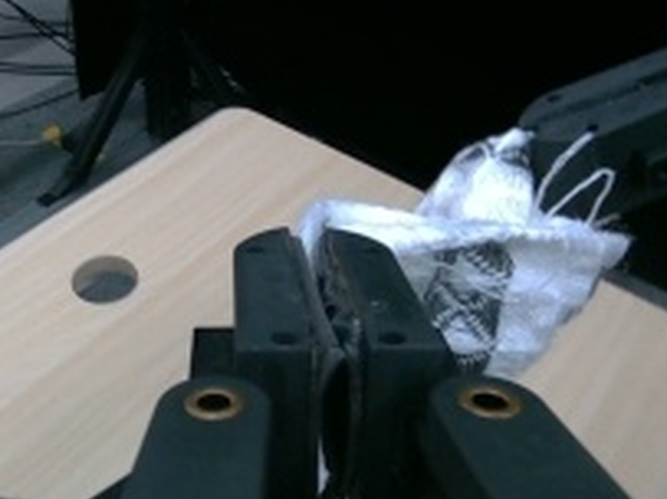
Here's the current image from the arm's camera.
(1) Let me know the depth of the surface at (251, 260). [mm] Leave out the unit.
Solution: 99
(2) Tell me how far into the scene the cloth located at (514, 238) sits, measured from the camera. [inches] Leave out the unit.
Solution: 5.4
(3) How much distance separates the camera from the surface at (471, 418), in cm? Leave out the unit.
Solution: 7.0
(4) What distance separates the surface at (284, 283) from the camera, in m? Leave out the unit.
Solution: 0.093
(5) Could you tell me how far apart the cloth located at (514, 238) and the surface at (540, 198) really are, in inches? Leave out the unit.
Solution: 0.9
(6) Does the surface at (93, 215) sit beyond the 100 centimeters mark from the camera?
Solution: No
